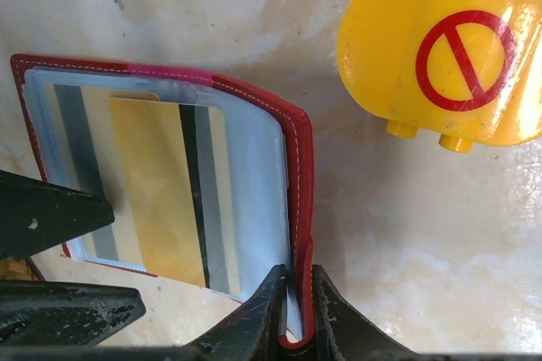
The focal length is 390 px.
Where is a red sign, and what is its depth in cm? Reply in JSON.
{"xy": [448, 29], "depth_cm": 9.5}
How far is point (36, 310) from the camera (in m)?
0.11
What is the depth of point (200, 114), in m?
0.15
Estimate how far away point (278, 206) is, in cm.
14.5
